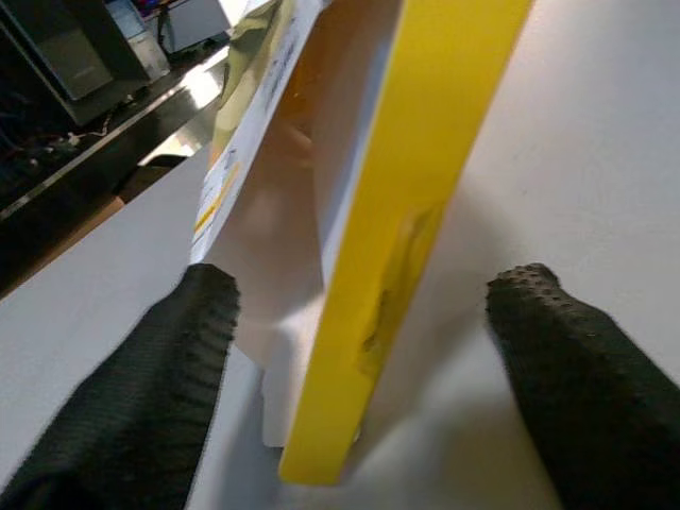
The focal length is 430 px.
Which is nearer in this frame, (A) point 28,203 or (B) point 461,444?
(B) point 461,444

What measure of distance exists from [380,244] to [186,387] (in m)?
0.038

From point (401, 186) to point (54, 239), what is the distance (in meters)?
0.686

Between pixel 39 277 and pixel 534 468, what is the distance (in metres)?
0.302

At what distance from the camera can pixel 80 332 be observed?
195 millimetres

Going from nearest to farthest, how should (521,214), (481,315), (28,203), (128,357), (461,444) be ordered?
(128,357) → (461,444) → (481,315) → (521,214) → (28,203)

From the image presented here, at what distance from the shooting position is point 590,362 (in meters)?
0.067

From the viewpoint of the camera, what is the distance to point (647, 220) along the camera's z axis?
10.7 cm

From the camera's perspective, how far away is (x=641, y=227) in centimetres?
10.6

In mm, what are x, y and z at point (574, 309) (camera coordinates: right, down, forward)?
(43, 11, 77)

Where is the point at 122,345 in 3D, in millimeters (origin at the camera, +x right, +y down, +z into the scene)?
(-34, 16, 68)

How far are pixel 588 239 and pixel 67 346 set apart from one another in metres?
0.207

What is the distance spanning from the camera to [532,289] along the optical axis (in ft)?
0.288

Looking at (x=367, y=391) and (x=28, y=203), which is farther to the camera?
(x=28, y=203)

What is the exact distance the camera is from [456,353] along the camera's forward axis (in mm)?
101

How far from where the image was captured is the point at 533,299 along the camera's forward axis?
85 mm

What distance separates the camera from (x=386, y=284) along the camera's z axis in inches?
2.63

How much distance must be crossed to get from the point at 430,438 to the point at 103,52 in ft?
2.729

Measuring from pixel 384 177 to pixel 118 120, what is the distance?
0.774 meters

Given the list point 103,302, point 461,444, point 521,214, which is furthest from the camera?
point 103,302

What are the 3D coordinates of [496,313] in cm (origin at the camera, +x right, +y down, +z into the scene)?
(3.5, 1.5, 9.5)

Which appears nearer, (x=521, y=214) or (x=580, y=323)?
(x=580, y=323)

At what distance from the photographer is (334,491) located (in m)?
0.096
